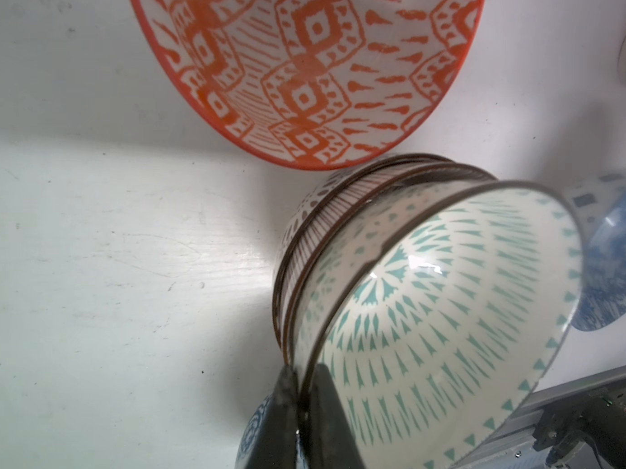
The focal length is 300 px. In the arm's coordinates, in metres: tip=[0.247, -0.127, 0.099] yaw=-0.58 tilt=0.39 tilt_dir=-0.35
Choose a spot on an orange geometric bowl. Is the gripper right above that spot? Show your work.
Orange geometric bowl: at (310, 39)
Going straight down, the gripper lands at: (248, 243)
Offset right in the picture ≈ 0.034 m
Offset up in the picture ≈ 0.096 m
Picture right, in the arm's axes = (cos(yaw), sin(yaw)) = (cos(-0.58), sin(-0.58)) = (0.836, -0.548)
Picture up, in the arm's axes = (-sin(yaw), cos(yaw)) = (0.548, 0.836)
Move = offset right * picture right + offset up * picture up = 0.034 * (0.836, -0.548) + 0.096 * (0.548, 0.836) = (0.081, 0.062) m
Goal = tip + move = (0.247, -0.127) + (0.081, 0.062) = (0.328, -0.065) m
Length of the move = sqrt(0.081^2 + 0.062^2) = 0.102 m
Lined up (within 0.02 m)? 0.102 >= 0.02, so no
